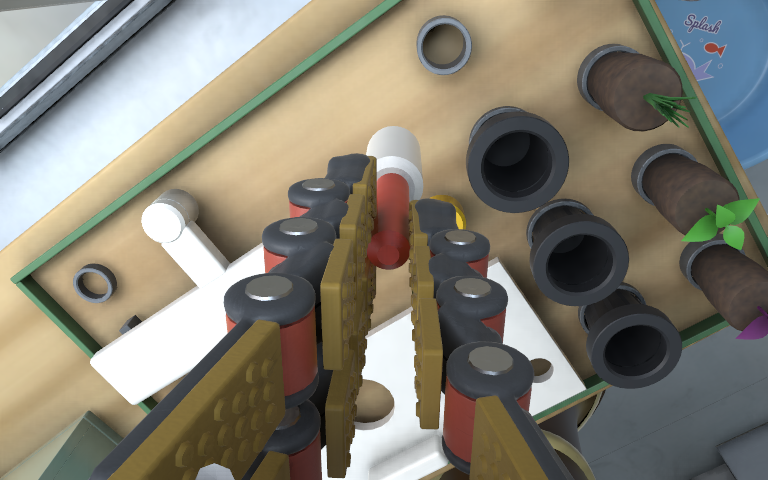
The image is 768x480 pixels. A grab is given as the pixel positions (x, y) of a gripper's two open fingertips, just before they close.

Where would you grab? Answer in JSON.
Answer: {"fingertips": [[401, 64], [485, 22]]}

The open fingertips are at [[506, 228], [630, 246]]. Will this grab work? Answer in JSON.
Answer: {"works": true}

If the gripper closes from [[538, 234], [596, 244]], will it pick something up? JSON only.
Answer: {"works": false, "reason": "too_narrow"}

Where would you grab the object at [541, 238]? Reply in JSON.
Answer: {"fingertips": [[493, 233], [637, 260]]}

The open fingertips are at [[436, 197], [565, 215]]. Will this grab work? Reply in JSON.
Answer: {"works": false, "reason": "slips"}

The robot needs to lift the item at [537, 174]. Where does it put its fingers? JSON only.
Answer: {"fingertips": [[450, 181], [570, 115]]}

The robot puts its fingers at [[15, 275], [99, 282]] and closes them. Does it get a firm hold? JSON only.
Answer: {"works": false, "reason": "blocked"}

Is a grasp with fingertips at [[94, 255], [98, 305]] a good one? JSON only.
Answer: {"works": true}

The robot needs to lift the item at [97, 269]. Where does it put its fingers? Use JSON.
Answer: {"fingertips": [[57, 283], [139, 281]]}

